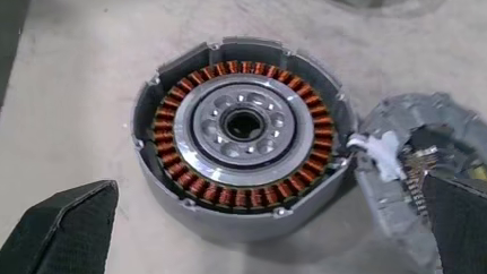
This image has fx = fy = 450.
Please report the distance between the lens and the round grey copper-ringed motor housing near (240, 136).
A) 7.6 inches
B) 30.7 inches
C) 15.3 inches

A

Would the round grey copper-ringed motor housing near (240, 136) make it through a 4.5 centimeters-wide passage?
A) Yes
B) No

B

